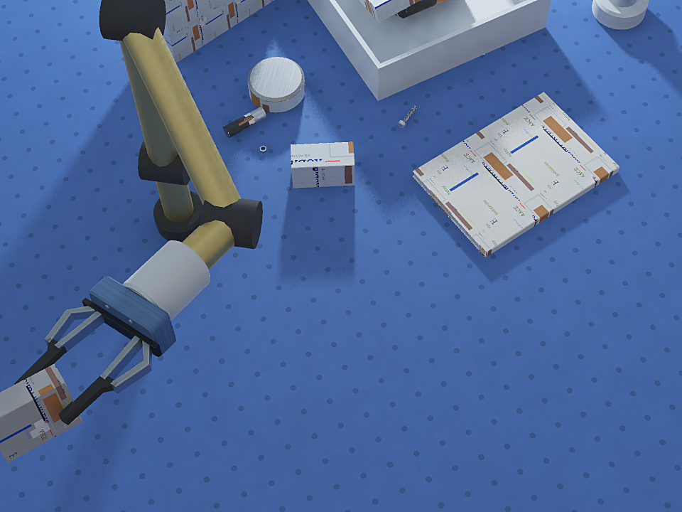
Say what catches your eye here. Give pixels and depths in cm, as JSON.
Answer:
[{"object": "bolt", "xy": [403, 122], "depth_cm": 168.1}, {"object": "can", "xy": [276, 84], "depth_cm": 169.0}]

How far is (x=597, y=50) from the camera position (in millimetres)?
1758

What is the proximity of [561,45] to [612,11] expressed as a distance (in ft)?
0.299

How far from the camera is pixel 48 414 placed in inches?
44.34

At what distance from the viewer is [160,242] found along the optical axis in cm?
159.7

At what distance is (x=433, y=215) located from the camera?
1.611 metres

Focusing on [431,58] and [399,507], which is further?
[431,58]

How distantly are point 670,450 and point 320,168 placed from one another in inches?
23.59

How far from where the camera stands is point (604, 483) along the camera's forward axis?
4.625 ft

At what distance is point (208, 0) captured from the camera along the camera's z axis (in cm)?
171.0

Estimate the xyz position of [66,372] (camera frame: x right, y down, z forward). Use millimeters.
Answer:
(-361, 153, 1499)

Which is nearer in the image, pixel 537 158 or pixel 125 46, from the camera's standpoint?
pixel 125 46

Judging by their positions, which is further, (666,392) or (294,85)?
(294,85)

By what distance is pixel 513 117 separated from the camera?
1679 mm

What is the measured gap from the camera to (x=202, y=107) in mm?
1716

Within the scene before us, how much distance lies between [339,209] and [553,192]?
0.991ft

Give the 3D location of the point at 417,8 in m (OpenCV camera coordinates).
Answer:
(0.118, -0.382, 1.762)

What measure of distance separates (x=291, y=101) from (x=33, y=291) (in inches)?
18.22
